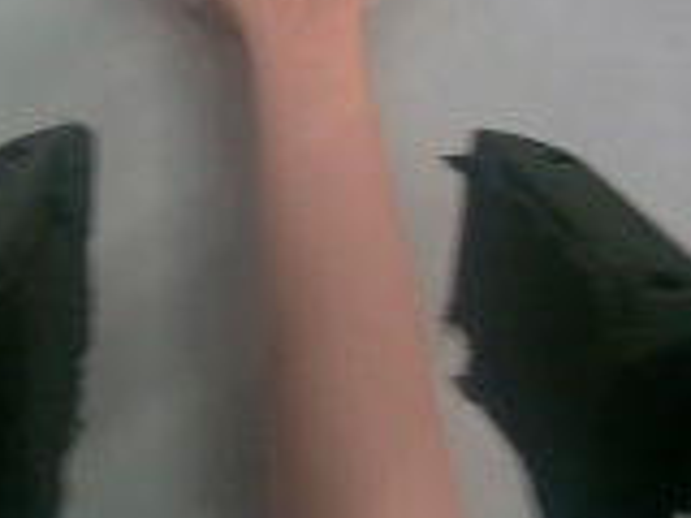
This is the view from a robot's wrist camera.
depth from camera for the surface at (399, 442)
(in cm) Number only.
14.5
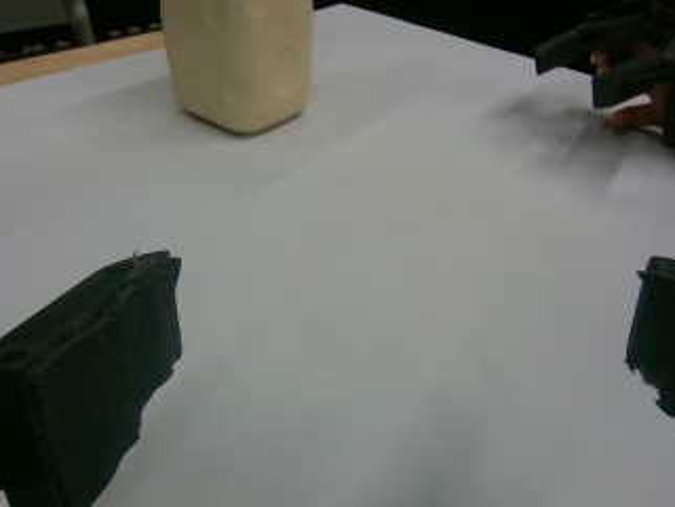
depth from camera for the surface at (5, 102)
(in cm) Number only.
34.3
